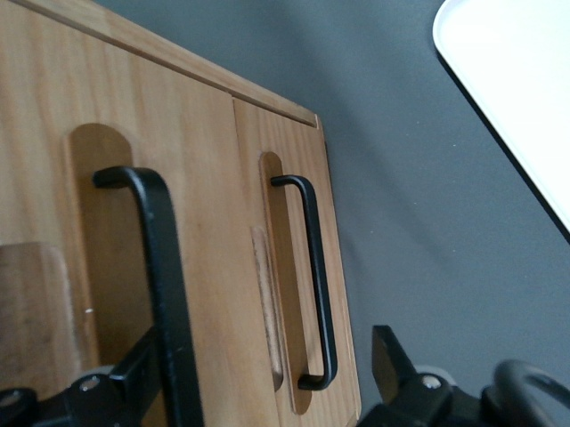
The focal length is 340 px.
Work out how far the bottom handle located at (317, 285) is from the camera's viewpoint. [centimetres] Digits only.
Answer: 26.2
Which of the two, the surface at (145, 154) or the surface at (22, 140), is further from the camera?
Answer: surface at (145, 154)
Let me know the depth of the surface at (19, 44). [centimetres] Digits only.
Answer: 12.4
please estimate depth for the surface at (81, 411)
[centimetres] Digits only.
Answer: 8.7
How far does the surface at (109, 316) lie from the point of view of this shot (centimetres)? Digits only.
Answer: 13.6
